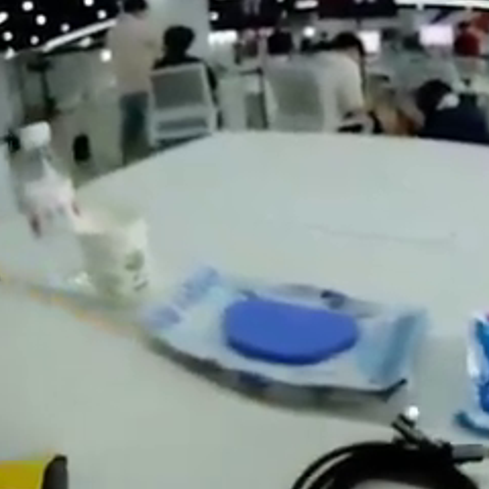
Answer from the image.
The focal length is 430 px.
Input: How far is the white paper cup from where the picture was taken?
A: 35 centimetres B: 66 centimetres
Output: A: 35 centimetres
